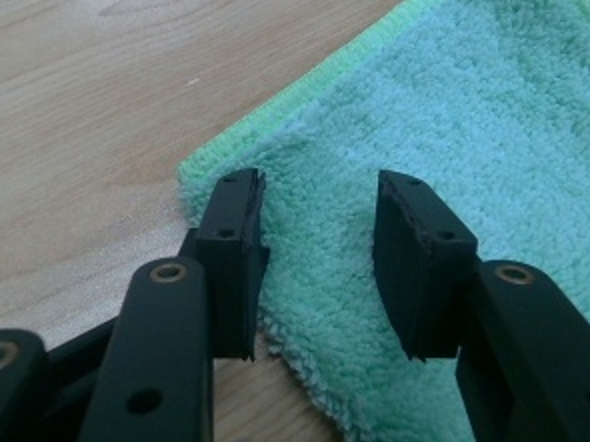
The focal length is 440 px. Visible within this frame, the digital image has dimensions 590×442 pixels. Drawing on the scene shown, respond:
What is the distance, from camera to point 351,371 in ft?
0.301

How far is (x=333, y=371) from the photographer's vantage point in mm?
91

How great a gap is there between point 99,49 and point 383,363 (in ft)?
0.393

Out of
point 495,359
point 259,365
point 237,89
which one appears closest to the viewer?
point 495,359

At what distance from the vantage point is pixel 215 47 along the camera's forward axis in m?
0.134

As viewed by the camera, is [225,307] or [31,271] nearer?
[225,307]

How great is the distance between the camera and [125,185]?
0.116 m

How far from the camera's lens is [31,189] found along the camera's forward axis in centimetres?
11.4

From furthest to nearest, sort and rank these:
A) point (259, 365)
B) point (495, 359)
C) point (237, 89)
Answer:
point (237, 89), point (259, 365), point (495, 359)

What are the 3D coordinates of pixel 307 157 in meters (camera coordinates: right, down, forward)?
(0.003, -0.016, 0.109)

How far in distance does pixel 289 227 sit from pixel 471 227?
0.147ft

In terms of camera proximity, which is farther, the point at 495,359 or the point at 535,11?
the point at 535,11

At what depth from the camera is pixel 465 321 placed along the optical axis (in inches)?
2.96

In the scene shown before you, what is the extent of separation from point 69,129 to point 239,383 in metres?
0.083

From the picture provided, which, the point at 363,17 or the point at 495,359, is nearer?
the point at 495,359

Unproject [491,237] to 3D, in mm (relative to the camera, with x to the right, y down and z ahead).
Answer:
(48, 4, 106)

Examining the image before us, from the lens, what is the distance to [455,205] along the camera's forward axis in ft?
0.357

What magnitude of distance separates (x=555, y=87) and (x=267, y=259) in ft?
0.324

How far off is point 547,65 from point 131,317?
0.133m

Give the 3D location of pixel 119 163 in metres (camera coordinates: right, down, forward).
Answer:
(-0.048, -0.016, 0.118)

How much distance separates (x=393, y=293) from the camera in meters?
0.088

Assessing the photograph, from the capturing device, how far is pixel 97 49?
0.130 m

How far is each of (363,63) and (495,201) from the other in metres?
0.053
